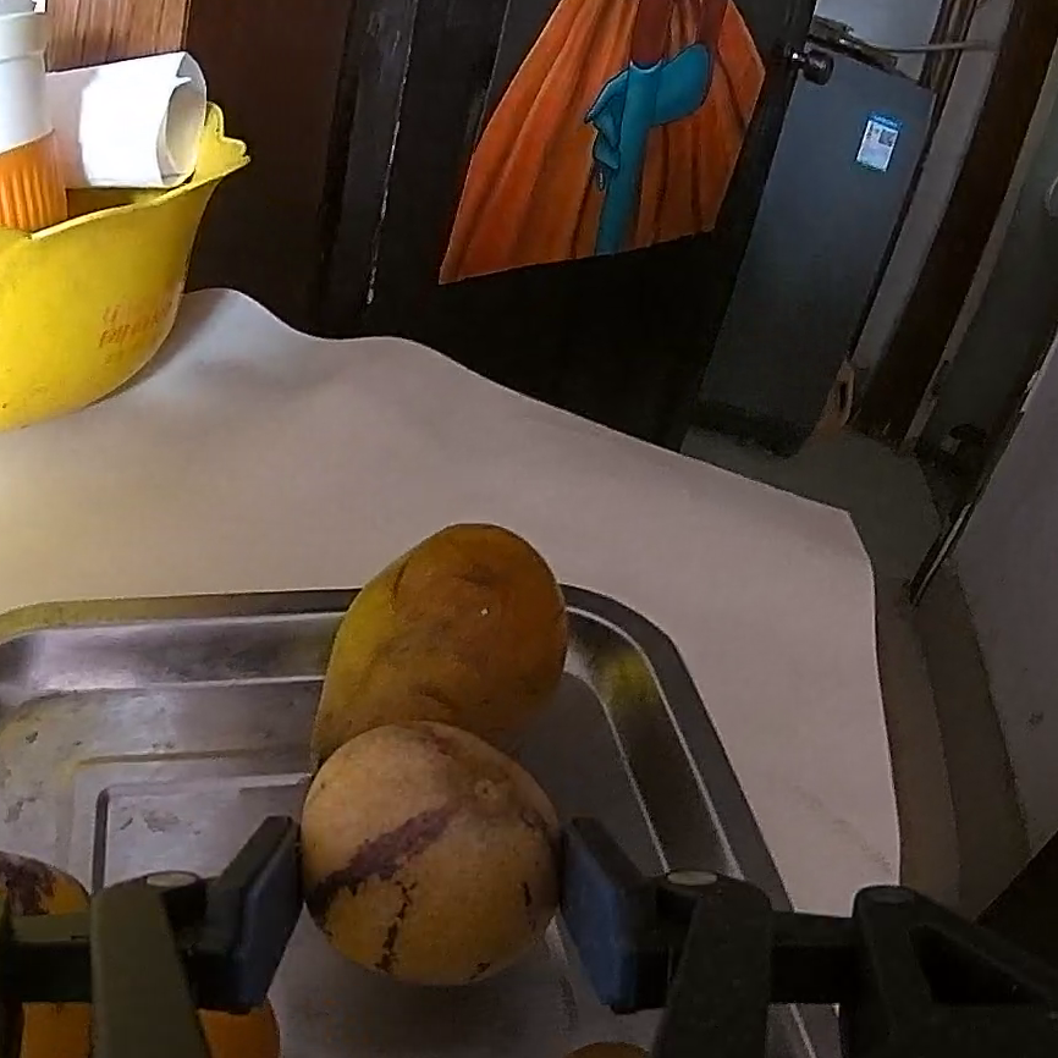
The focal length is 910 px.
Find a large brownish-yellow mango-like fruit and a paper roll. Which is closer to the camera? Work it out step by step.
Large brownish-yellow mango-like fruit: at (458, 637), depth ≈ 19.6 cm
Paper roll: at (126, 124), depth ≈ 29.4 cm
Comparison: 19.6 < 29.4
Answer: large brownish-yellow mango-like fruit
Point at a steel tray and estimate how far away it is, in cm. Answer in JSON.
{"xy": [113, 742], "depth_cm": 22.0}
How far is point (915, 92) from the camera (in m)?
1.29
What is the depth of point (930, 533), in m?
1.73
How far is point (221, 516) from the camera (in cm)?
29.7
